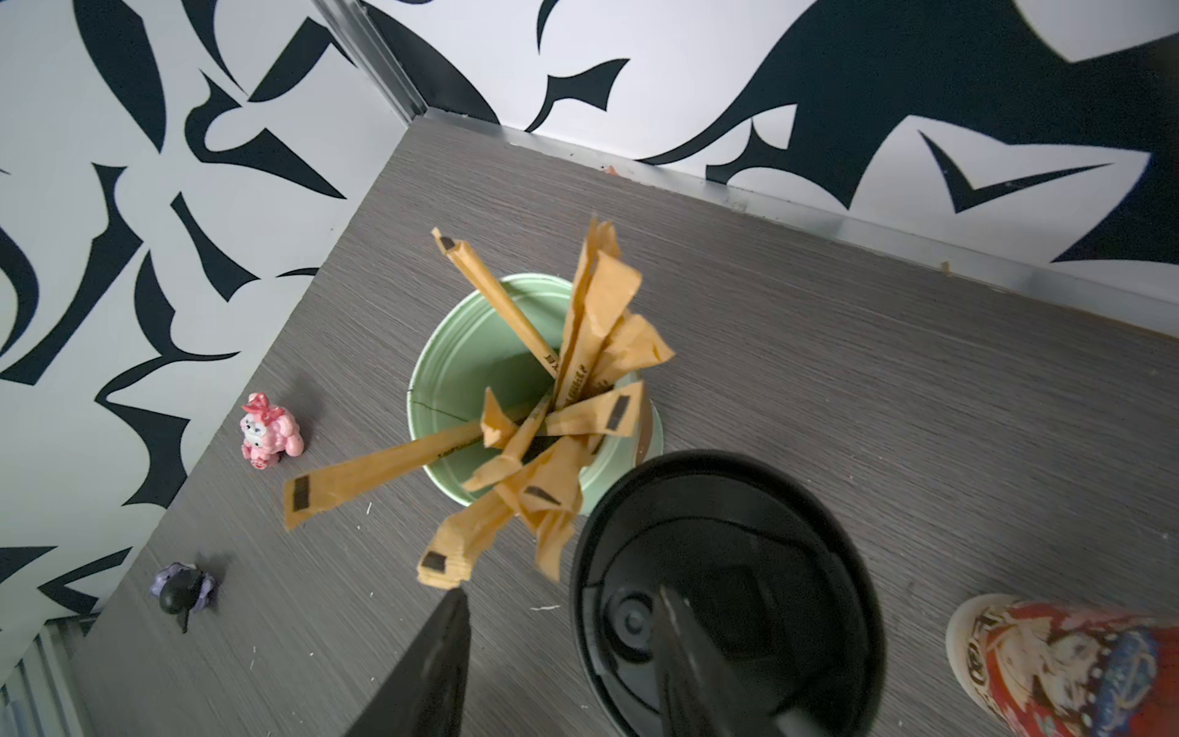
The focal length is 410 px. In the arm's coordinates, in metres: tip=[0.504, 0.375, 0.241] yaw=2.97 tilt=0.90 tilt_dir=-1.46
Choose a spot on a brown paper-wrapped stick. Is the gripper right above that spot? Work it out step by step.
Brown paper-wrapped stick: at (456, 249)
Going straight down, the gripper lands at: (604, 595)
Offset right in the picture: about -0.064 m
Offset up in the picture: about 0.128 m
Picture right, in the arm's axes = (cos(yaw), sin(yaw)) = (cos(2.97), sin(2.97)) = (-0.985, 0.171)
Picture up, in the arm's axes = (-sin(yaw), cos(yaw)) = (-0.171, -0.985)
Move = offset right * picture right + offset up * picture up = -0.064 * (-0.985, 0.171) + 0.128 * (-0.171, -0.985) = (0.041, -0.137) m
Target = tip + move = (0.504, 0.375) + (0.041, -0.137) = (0.545, 0.238) m
Length of the move = sqrt(0.041^2 + (-0.137)^2) = 0.143 m
Lined up (within 0.02 m)? 0.143 >= 0.02, so no
